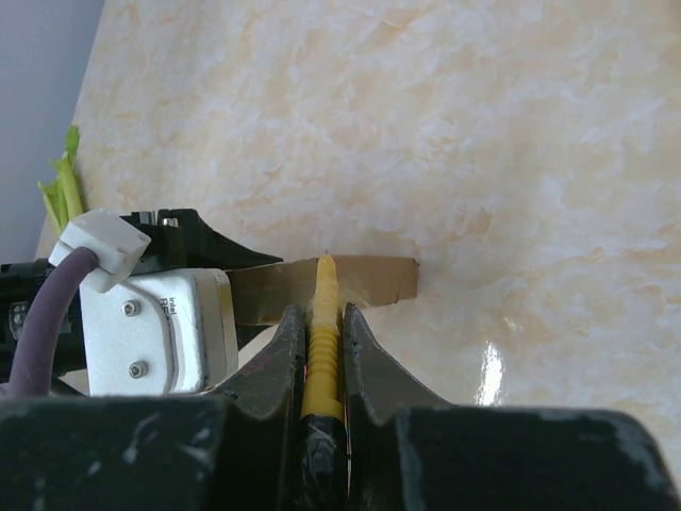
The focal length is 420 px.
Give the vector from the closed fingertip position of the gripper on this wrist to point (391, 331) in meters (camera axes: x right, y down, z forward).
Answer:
(0.044, 0.037, 0.182)

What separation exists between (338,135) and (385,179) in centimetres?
7.1

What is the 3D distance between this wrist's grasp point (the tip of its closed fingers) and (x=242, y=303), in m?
0.106

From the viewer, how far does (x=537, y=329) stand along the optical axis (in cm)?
27.8

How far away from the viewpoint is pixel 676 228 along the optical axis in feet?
0.818

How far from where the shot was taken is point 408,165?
34.9 centimetres

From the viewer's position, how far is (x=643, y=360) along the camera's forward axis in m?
0.246

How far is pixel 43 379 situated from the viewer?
3.62 inches

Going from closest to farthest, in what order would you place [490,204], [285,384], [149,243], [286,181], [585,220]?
1. [285,384]
2. [149,243]
3. [585,220]
4. [490,204]
5. [286,181]

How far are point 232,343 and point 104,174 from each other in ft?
1.811

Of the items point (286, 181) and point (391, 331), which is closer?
point (391, 331)

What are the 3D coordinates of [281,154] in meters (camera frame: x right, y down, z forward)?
(-0.060, -0.106, 0.424)

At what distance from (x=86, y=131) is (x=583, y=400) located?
2.391ft

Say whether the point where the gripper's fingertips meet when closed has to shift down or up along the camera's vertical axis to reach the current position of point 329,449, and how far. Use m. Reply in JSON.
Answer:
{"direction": "down", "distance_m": 0.017}

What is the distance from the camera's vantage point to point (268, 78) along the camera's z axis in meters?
0.454

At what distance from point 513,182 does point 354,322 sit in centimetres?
22.9

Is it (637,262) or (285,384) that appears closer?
(285,384)

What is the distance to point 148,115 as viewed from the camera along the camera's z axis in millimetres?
562

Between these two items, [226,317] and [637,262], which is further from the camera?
[637,262]

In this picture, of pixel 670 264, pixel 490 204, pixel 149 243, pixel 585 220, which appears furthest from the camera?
pixel 490 204

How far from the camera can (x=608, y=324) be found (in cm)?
25.9

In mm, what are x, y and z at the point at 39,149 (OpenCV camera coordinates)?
(-497, -181, 681)

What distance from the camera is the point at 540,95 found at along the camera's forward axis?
0.998ft

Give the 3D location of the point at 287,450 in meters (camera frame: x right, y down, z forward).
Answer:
(-0.009, 0.034, 0.074)

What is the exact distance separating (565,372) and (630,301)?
5.9 cm

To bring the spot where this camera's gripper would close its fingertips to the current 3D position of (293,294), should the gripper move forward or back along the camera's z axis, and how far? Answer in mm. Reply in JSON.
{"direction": "forward", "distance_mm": 75}

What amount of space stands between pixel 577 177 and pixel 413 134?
0.131 m
